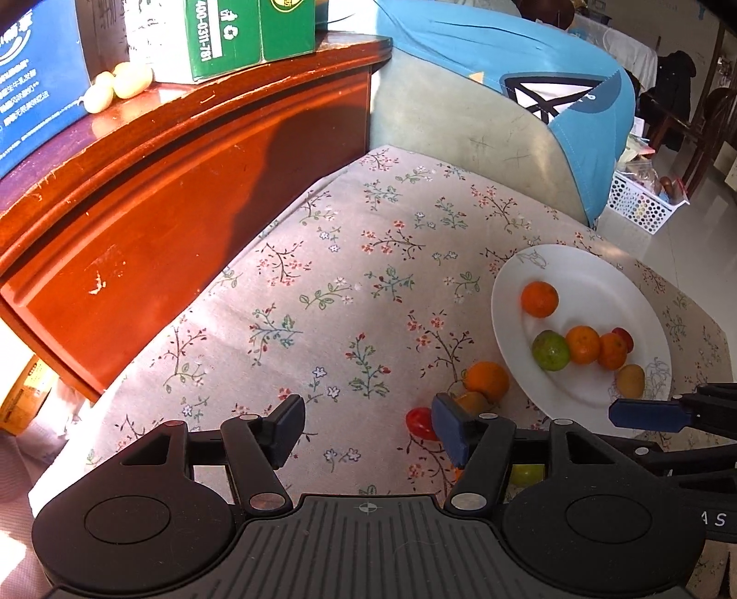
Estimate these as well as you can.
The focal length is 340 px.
the red tomato at pixel (418, 423) distance from viewpoint - 211mm
the spot at pixel (270, 401) distance from viewpoint - 228mm
the spot at pixel (355, 268) distance from viewpoint - 304mm
the floral cloth at pixel (350, 286) distance from viewpoint - 292mm
the spot at pixel (277, 333) distance from viewpoint - 261mm
